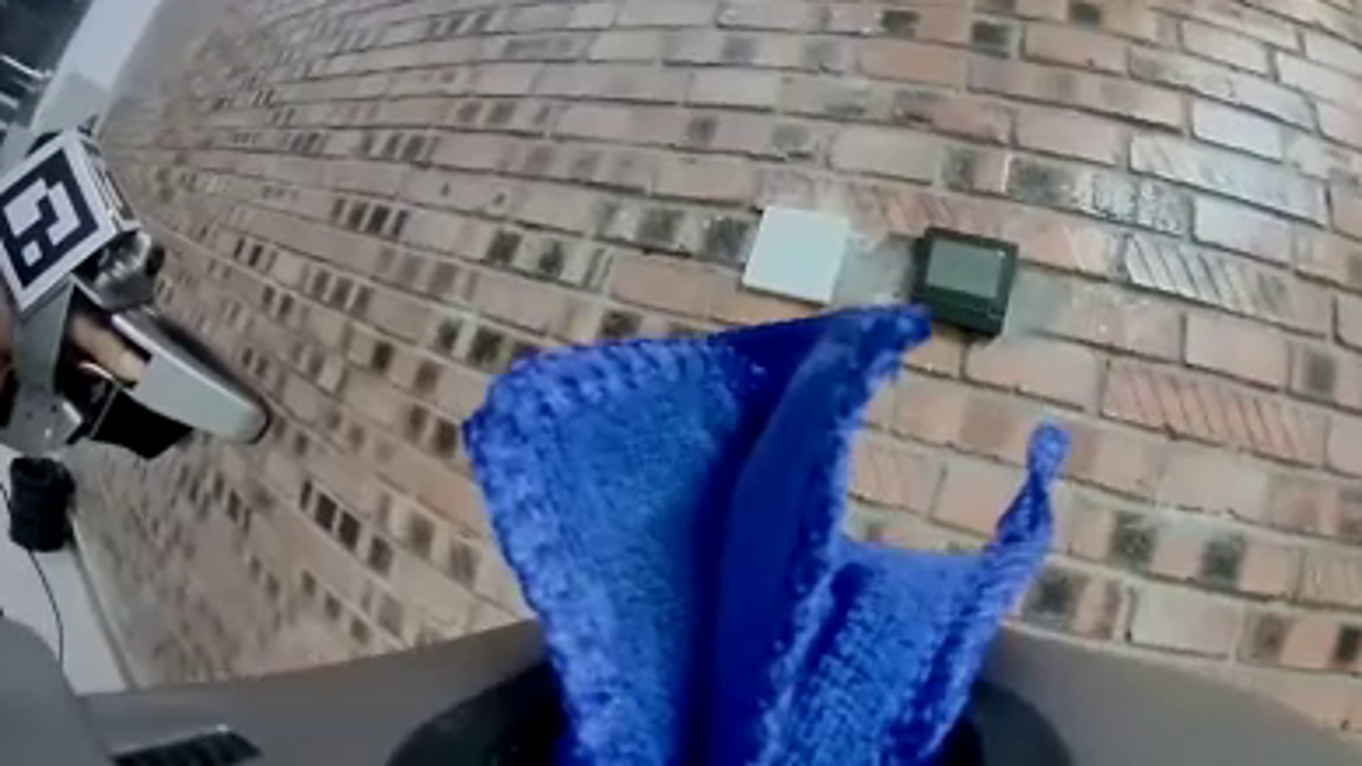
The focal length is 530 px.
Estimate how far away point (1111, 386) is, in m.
0.42
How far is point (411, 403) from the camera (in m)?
0.59
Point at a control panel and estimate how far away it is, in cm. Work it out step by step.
Location: (968, 285)
Endpoints: (913, 272), (1008, 294)
Apparent size = √((1008 − 913)² + (294 − 272)²) = 98 px
True size ≈ 8.9 cm
Distance from the camera = focal length × true size ÷ apparent size = 530 × 8.9 ÷ 98 = 48.1 cm
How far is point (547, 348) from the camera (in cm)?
56.2
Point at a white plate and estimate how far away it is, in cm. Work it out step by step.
Location: (800, 257)
Endpoints: (755, 241), (842, 266)
Apparent size = √((842 − 755)² + (266 − 241)²) = 91 px
True size ≈ 9.0 cm
Distance from the camera = focal length × true size ÷ apparent size = 530 × 9.0 ÷ 91 = 52.4 cm
